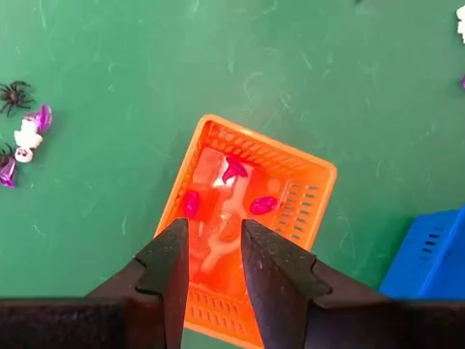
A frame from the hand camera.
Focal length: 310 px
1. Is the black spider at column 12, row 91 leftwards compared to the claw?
yes
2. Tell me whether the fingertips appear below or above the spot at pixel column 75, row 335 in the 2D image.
above
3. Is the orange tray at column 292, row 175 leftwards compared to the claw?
no
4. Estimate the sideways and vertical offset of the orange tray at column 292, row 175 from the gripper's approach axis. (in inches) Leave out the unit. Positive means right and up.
(3.2, -1.5)
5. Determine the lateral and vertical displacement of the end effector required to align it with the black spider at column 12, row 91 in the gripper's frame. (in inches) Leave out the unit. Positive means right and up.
(-6.4, 1.3)
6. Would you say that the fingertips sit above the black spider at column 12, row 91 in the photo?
no
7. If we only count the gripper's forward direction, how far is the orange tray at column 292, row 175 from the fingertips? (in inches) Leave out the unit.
6.5
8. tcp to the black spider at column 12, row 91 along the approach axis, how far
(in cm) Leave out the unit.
18.3
